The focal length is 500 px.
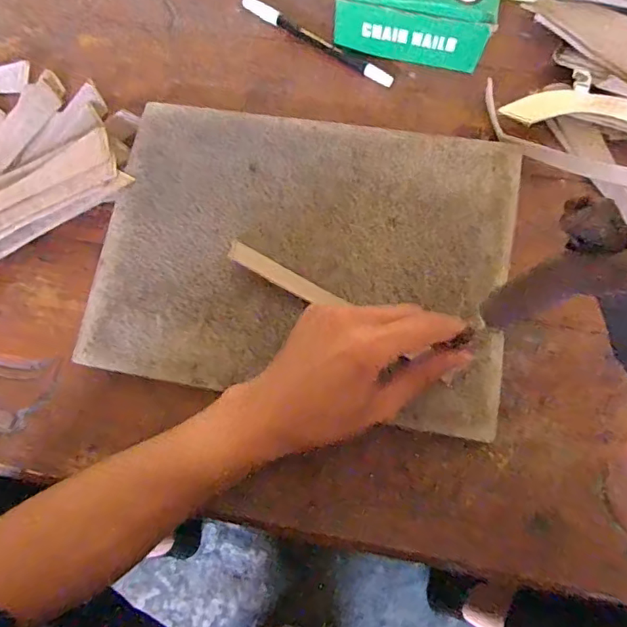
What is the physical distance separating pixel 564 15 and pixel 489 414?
12.83 inches

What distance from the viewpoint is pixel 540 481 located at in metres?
0.340

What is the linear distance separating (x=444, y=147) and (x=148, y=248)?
0.235 m

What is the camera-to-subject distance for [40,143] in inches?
15.90

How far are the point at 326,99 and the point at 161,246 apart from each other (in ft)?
0.591

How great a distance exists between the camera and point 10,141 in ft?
1.326

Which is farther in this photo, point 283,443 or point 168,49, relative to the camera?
point 168,49

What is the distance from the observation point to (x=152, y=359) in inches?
13.93

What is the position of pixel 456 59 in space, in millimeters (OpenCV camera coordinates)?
(114, -202, 398)

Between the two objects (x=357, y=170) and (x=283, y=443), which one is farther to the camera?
(x=357, y=170)

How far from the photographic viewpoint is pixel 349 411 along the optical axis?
284 millimetres

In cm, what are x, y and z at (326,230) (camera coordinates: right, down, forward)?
(1.0, -6.2, 37.3)

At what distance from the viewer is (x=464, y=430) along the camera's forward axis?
33.7 centimetres

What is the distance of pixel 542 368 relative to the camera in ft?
1.137

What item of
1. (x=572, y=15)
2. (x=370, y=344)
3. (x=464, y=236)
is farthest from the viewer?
(x=572, y=15)

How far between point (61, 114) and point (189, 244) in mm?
162

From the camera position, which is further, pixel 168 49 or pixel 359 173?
pixel 168 49

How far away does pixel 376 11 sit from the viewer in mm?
385

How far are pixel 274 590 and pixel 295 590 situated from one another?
1.17 inches

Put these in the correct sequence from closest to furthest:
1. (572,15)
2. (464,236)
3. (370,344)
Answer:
1. (370,344)
2. (464,236)
3. (572,15)

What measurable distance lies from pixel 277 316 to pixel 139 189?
0.483 feet

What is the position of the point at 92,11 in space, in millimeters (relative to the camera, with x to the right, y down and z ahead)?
(-202, -275, 456)

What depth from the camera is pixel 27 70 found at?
0.421m
